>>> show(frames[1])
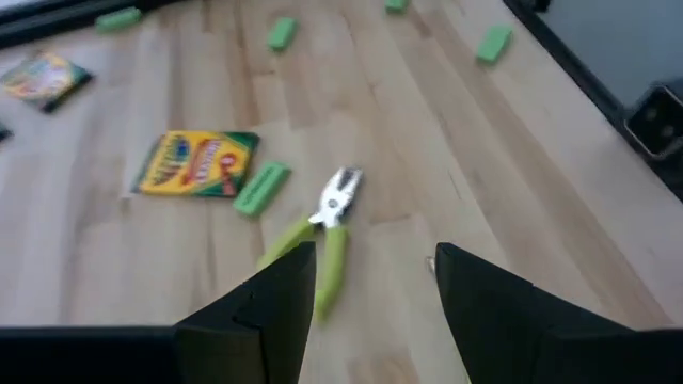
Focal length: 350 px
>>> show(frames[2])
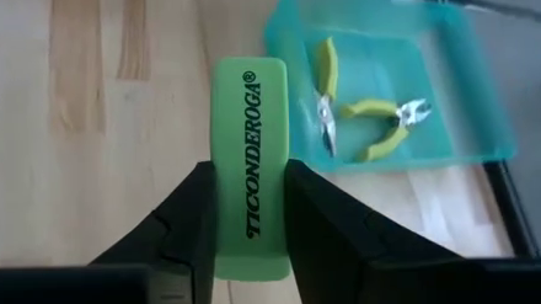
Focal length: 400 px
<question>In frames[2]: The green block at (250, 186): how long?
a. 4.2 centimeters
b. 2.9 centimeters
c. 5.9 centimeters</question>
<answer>c. 5.9 centimeters</answer>
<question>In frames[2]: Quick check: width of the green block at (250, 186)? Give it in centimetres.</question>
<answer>1.8 centimeters</answer>
